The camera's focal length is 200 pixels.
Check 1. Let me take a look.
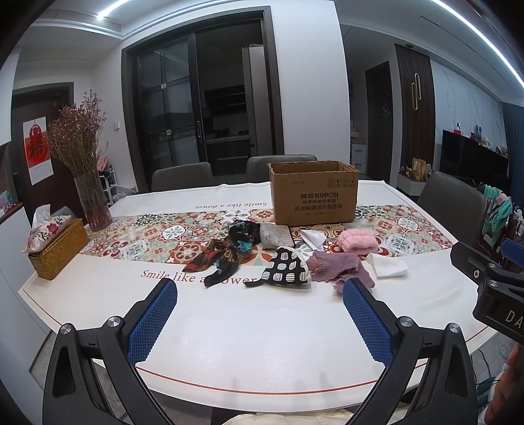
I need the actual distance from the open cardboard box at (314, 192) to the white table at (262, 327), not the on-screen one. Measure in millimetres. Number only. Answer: 349
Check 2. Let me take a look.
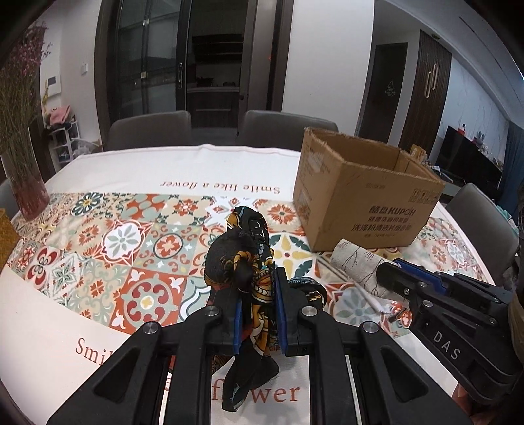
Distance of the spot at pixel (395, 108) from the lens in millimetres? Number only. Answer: 2010
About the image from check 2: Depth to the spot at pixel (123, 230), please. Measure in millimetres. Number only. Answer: 300
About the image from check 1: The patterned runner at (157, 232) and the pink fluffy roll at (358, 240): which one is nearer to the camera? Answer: pink fluffy roll
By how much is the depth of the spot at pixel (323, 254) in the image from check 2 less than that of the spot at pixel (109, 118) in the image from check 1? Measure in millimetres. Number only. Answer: 1214
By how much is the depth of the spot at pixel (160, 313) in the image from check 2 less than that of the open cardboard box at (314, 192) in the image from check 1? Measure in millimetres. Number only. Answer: 294
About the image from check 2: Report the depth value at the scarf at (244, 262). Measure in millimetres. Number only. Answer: 99
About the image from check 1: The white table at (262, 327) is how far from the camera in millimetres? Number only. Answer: 287
